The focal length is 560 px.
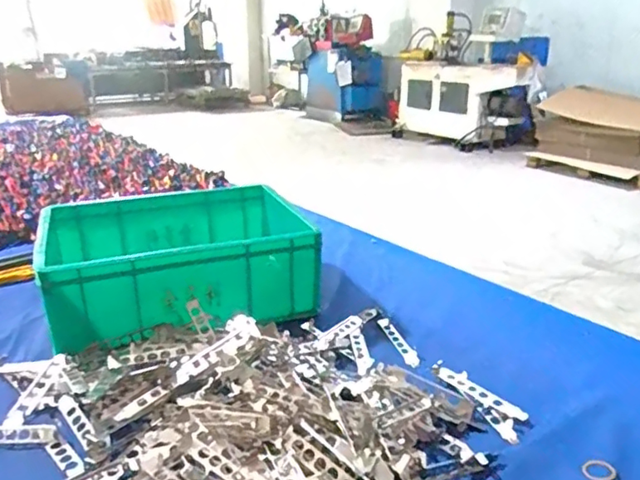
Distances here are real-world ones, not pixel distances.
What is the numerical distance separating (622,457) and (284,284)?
0.494m

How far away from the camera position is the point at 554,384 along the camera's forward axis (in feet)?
2.366

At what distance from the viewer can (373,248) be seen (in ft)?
3.917

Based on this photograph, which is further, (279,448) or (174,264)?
(174,264)

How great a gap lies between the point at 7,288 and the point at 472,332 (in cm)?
81.7

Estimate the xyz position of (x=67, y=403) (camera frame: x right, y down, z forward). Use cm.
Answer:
(-30.7, 19.9, 67.4)

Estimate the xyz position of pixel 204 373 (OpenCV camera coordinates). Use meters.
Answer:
(-0.143, 0.165, 0.687)

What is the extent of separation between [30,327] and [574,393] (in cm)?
78.6

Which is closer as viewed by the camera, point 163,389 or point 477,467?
point 477,467

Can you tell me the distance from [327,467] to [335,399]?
0.284 feet

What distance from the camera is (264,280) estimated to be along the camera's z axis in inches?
33.64

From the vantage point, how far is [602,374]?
0.744 metres

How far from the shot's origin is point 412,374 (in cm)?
71.9

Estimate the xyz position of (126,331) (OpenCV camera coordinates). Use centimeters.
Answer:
(-27.9, 13.2, 80.0)

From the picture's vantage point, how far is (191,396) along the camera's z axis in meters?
0.629

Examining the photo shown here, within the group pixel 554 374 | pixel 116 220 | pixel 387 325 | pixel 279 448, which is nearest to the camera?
pixel 279 448

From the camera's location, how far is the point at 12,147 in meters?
2.215

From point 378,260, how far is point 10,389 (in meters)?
0.682

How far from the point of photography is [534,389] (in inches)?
28.00

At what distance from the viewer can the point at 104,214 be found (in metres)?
1.002

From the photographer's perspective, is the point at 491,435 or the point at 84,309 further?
the point at 84,309

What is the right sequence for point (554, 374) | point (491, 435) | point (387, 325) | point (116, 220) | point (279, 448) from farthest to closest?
1. point (116, 220)
2. point (387, 325)
3. point (554, 374)
4. point (491, 435)
5. point (279, 448)

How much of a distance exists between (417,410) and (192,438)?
0.808 feet
